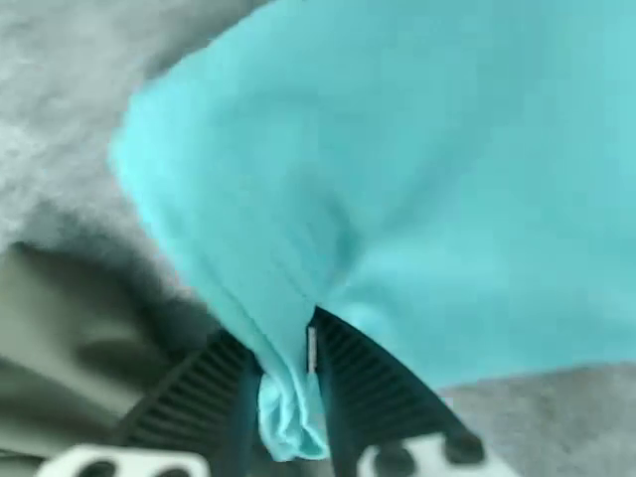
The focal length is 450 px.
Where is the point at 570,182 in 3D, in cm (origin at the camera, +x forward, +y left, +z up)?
(13.5, -7.6, 1.7)

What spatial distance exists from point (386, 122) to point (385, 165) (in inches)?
0.47

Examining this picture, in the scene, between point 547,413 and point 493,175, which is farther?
point 547,413

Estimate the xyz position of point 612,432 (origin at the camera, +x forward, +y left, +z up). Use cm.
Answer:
(20.2, -13.4, -8.8)

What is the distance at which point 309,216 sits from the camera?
5.18 inches

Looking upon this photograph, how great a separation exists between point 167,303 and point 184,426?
0.076 meters

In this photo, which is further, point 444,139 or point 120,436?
point 444,139

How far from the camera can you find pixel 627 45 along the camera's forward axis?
11.8 centimetres

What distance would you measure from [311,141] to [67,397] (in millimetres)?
105

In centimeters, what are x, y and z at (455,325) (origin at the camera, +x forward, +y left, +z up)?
(15.0, -4.7, -2.9)

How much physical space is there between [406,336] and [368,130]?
0.224ft

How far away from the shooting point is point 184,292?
154 mm

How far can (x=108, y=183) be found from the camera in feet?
0.443

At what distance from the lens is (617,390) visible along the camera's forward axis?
0.624 feet

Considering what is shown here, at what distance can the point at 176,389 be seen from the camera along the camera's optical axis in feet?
0.307

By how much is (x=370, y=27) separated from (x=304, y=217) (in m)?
0.053

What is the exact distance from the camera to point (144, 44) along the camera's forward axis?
0.118 m

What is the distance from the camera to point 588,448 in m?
0.206

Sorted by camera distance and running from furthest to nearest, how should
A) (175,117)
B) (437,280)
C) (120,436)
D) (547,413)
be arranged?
(547,413) → (437,280) → (175,117) → (120,436)

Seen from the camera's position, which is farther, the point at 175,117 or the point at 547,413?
the point at 547,413

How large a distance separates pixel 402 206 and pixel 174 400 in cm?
8.1

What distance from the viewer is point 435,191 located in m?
0.132

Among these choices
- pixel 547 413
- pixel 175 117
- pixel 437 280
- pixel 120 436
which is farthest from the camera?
pixel 547 413
